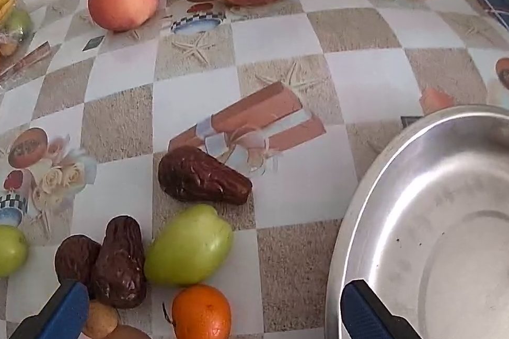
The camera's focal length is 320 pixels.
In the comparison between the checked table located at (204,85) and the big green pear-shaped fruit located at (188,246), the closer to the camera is the big green pear-shaped fruit.
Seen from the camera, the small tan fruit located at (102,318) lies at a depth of seventeen centimetres.
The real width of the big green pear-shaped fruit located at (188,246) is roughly four centimetres.
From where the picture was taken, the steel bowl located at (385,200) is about sixteen centimetres away.
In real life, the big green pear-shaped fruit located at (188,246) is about five centimetres long.
